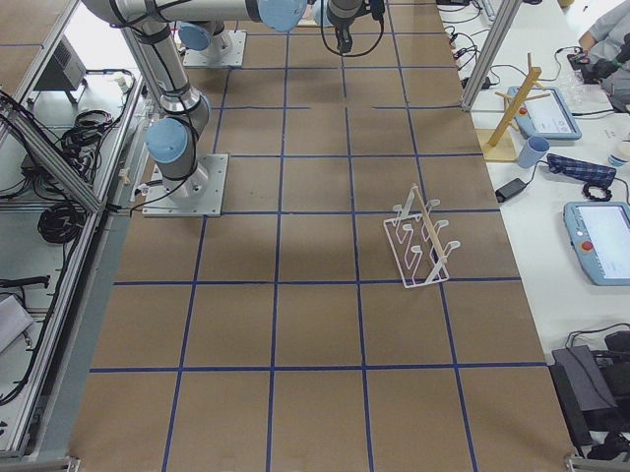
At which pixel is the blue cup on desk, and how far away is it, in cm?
(533, 150), 128.9 cm
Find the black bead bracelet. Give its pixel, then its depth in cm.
(590, 184), 130.9 cm
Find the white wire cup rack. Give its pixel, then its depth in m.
(413, 235), 1.139 m
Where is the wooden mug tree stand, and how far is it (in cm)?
(497, 143), 139.4 cm
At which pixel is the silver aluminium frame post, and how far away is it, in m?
(504, 20), 1.103 m
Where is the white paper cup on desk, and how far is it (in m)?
(614, 160), 1.334 m
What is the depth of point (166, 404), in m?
0.905
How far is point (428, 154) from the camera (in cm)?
130.0
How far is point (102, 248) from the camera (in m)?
2.035
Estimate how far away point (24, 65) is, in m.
1.505
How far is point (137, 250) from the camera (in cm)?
111.6
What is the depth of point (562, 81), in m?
1.602
